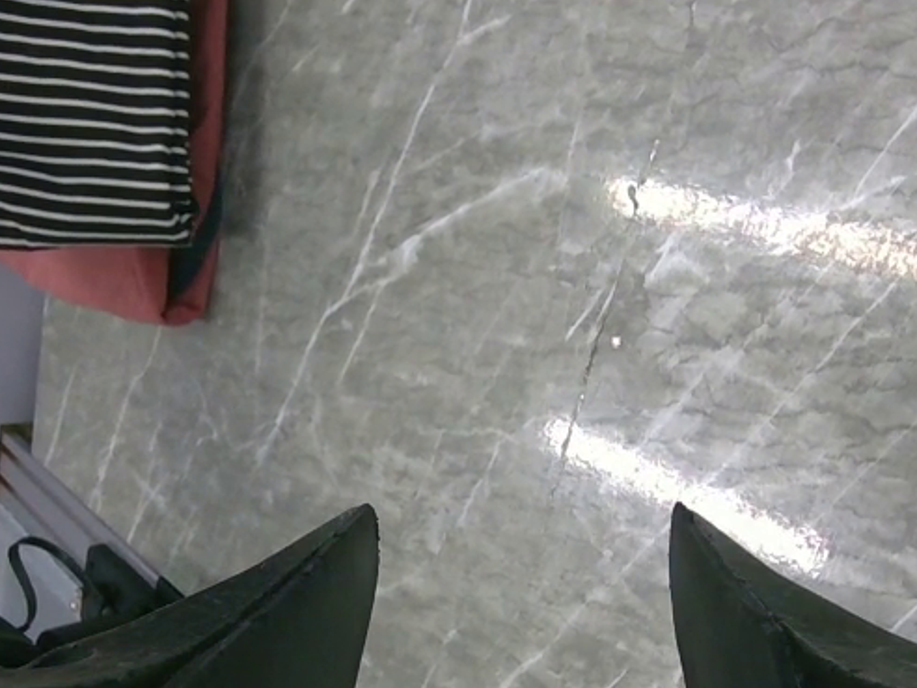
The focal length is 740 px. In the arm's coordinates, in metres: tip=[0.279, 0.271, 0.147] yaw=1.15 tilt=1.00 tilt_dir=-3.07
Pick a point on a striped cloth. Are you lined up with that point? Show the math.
Striped cloth: at (60, 88)
Going straight down, the gripper lands at: (760, 475)
Error right in the picture: about -0.322 m
Error up in the picture: about 0.181 m
Picture right, in the arm's axes = (cos(yaw), sin(yaw)) = (cos(1.15), sin(1.15)) = (0.408, 0.913)
Picture up, in the arm's axes = (-sin(yaw), cos(yaw)) = (-0.913, 0.408)
Move = error right * picture right + error up * picture up = -0.322 * (0.408, 0.913) + 0.181 * (-0.913, 0.408) = (-0.297, -0.220) m
New position = tip + move = (0.279, 0.271) + (-0.297, -0.220) = (-0.018, 0.051) m
Length of the move = sqrt((-0.297)^2 + (-0.220)^2) = 0.370 m
Lined up (within 0.02 m)? 0.370 >= 0.02, so no
